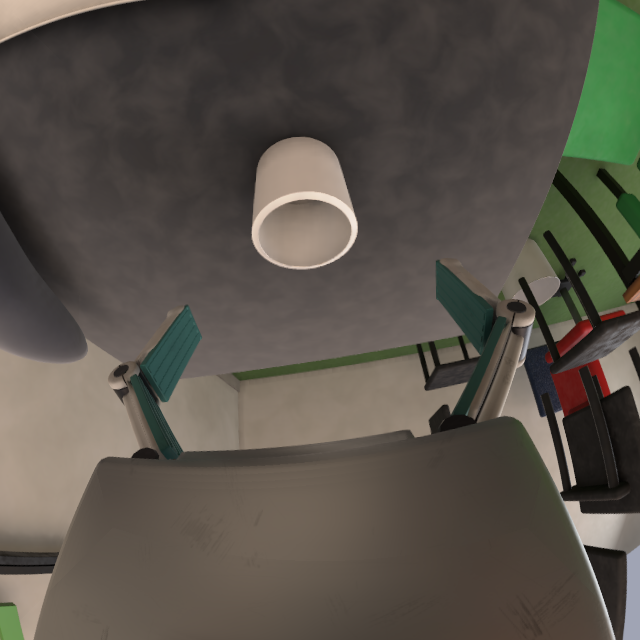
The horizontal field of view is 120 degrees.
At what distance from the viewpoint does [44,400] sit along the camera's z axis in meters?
0.820

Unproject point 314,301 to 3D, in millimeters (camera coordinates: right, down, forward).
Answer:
(-9, -32, 527)

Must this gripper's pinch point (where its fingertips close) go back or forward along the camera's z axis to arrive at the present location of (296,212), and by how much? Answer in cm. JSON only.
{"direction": "forward", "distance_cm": 16.0}

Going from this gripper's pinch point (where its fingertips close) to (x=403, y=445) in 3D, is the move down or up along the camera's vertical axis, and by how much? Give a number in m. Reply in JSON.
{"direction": "down", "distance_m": 0.034}

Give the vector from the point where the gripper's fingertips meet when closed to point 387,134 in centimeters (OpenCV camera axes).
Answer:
(7.5, -18.1, 10.2)

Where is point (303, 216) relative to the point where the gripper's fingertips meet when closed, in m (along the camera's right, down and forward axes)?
(-0.013, -0.104, 0.157)

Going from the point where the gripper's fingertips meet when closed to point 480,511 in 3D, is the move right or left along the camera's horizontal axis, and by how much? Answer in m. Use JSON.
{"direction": "right", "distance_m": 0.029}

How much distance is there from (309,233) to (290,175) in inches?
3.56

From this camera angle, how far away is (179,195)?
30.9cm

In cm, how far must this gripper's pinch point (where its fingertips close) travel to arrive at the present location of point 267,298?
34.4

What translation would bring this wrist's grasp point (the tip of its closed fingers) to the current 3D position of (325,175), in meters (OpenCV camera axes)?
(0.009, -0.108, 0.062)

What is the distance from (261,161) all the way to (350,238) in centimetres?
12.2

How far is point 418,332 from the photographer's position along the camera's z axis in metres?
0.676

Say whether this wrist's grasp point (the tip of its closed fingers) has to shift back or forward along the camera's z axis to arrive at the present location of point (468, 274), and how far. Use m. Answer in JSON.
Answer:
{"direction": "back", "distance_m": 0.033}

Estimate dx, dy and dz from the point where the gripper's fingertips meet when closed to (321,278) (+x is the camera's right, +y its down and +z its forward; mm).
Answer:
(7, -53, 303)

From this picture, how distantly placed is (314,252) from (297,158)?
95mm

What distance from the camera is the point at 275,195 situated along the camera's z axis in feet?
0.723

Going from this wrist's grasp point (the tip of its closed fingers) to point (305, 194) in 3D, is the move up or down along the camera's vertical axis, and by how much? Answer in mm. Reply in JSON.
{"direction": "up", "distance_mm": 82}

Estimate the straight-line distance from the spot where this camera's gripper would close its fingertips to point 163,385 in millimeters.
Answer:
92

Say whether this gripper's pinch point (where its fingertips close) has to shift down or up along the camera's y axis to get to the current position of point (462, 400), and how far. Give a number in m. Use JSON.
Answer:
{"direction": "down", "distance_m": 0.034}
